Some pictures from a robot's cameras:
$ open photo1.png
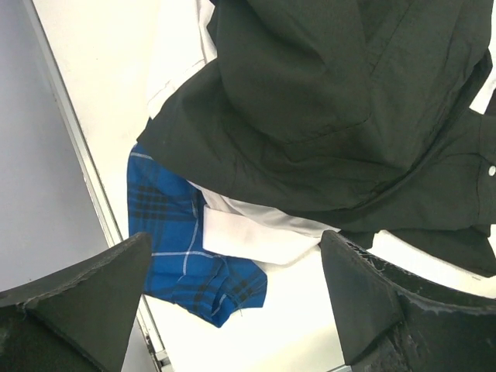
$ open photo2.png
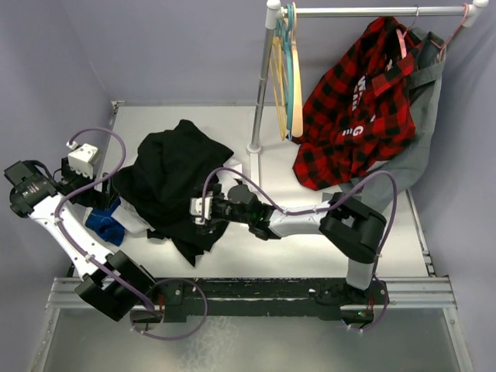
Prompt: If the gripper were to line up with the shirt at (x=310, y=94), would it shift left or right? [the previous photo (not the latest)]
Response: Right.

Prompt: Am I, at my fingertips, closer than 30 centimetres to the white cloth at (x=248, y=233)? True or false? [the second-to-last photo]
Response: True.

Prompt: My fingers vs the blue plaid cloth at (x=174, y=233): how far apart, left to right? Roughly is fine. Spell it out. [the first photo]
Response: Eight centimetres left.

